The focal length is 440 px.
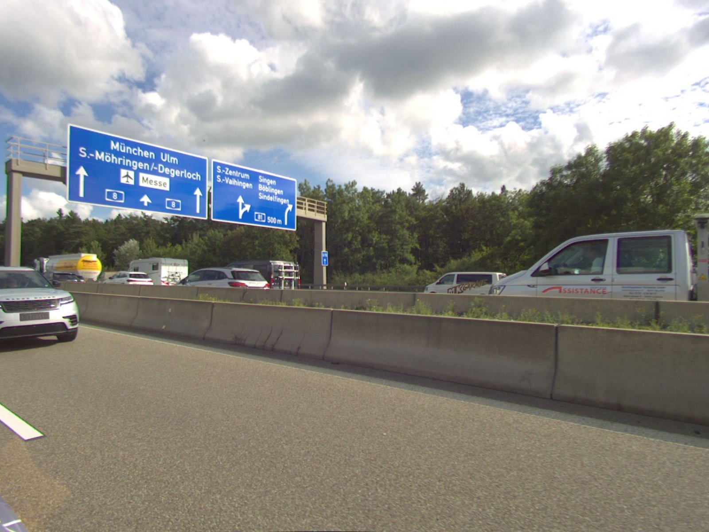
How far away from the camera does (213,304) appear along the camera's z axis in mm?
9561

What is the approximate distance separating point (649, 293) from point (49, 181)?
91.4ft

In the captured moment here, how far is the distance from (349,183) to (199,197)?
21.6 metres

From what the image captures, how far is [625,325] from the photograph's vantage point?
5.29 metres

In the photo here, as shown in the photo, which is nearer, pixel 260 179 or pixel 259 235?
pixel 260 179

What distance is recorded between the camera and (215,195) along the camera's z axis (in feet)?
103

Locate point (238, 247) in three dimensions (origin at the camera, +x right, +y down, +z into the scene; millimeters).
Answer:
(-15965, -2474, 59528)

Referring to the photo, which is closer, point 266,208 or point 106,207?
point 106,207

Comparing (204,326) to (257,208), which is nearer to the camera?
(204,326)

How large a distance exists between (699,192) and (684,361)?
1236 inches

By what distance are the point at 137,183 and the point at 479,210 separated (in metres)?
47.2

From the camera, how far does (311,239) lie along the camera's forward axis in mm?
50571

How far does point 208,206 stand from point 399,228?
23.0 metres

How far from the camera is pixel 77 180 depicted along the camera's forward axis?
24.0 metres

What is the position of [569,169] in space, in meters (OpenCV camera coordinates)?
(16.94, -7.49, 36.23)

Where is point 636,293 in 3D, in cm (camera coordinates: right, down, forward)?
(430, 41, 706)

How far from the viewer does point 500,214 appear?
61564 mm

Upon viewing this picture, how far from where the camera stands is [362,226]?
171 feet

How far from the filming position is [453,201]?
67371 millimetres

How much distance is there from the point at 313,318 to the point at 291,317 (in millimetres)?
550

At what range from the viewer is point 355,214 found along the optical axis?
1863 inches

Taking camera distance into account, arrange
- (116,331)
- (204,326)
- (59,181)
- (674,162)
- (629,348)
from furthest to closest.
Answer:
1. (674,162)
2. (59,181)
3. (116,331)
4. (204,326)
5. (629,348)

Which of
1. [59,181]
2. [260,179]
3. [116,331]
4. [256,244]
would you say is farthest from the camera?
[256,244]
